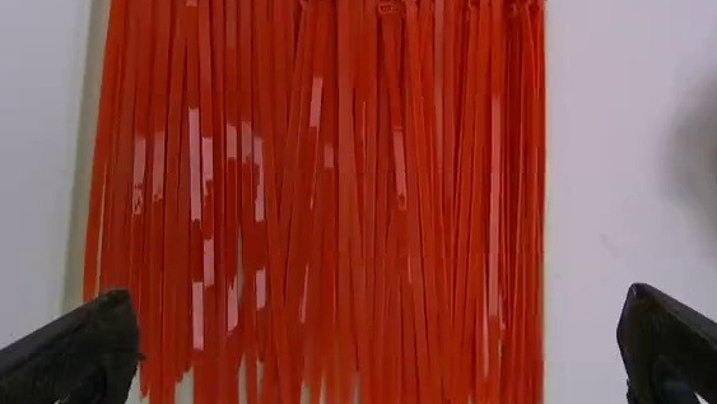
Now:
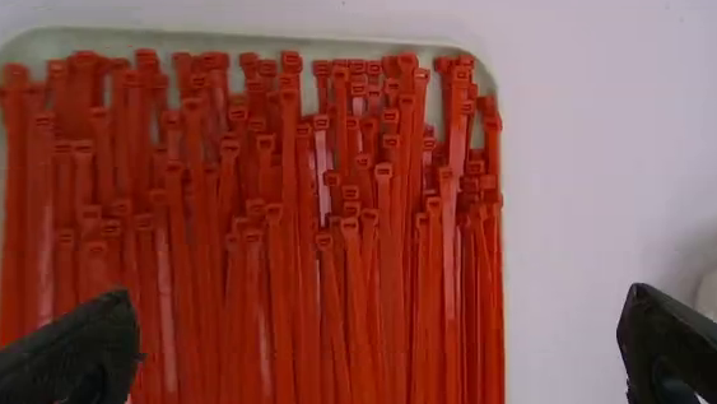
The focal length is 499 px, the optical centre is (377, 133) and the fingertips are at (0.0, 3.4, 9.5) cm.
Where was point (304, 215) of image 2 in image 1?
out of view
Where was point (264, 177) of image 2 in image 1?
out of view
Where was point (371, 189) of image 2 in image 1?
out of view
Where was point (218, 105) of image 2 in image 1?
out of view
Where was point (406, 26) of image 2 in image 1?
out of view
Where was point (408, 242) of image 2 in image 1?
[459, 21]
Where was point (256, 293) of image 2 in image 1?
[324, 45]
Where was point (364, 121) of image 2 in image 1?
out of view
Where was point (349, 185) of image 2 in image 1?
out of view
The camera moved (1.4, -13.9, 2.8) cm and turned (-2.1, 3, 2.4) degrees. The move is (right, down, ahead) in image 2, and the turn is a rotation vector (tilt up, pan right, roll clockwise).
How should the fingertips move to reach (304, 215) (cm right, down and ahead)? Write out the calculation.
Same point in image 1: out of view, so can't triangulate
Depth ≈ 25.9 cm
Right of the camera = (x - centre x) × depth / focal length = (304 - 377) × 25.9 / 499 = -3.8 cm
Down from the camera = (y - centre y) × depth / focal length = (215 - 133) × 25.9 / 499 = 4.3 cm
Offset = (right, down, depth) - fingertips = (-3.8, 4.3, 25.9) - (0.0, 3.4, 9.5) = (-3.8, 0.9, 16.4) cm
Between the fingers? no
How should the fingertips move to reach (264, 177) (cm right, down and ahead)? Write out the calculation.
Same point in image 1: out of view, so can't triangulate
Depth ≈ 25.3 cm
Right of the camera = (x - centre x) × depth / focal length = (264 - 377) × 25.3 / 499 = -5.7 cm
Down from the camera = (y - centre y) × depth / focal length = (177 - 133) × 25.3 / 499 = 2.2 cm
Offset = (right, down, depth) - fingertips = (-5.7, 2.2, 25.3) - (0.0, 3.4, 9.5) = (-5.7, -1.2, 15.8) cm
Between the fingers? no
